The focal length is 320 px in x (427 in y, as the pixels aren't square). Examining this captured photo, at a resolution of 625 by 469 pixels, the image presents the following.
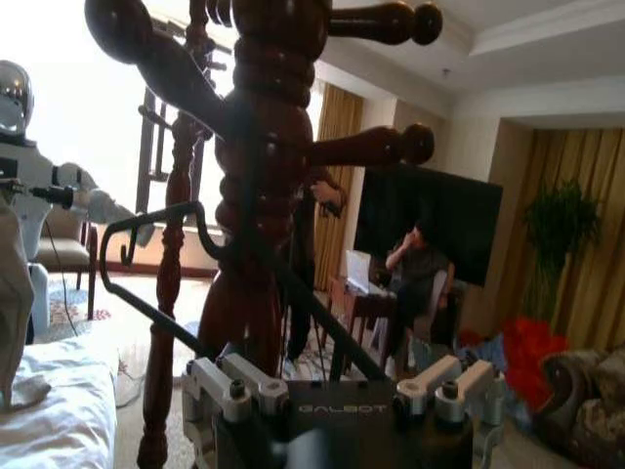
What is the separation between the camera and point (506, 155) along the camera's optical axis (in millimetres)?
4220

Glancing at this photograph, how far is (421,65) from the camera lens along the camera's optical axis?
376.9 centimetres

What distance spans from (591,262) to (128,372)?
4.945 metres

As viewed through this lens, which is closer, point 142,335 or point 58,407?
point 58,407

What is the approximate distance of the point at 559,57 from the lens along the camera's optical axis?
2847 millimetres

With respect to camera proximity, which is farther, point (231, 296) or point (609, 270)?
point (609, 270)

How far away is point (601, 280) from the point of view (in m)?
3.737

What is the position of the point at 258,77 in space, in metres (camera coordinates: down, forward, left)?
(-0.102, 0.266, 0.049)

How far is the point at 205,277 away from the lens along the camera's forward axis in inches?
171.64

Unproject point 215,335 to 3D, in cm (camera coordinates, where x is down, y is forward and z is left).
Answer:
(6.7, 29.3, 9.4)

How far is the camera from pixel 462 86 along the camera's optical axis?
4.119 m

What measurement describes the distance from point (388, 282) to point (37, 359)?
299.0 centimetres

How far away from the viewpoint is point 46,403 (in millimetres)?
1025

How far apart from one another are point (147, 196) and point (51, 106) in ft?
3.834

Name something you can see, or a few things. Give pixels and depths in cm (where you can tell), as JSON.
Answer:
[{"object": "rack", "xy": [263, 146], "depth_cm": 26.6}, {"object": "thin dark hanger", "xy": [152, 313]}]

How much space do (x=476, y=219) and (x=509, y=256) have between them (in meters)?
1.185

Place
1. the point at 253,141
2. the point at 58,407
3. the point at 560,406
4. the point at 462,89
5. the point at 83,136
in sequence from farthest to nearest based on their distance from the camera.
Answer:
the point at 462,89, the point at 83,136, the point at 560,406, the point at 58,407, the point at 253,141

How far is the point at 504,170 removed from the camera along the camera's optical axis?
4255 millimetres
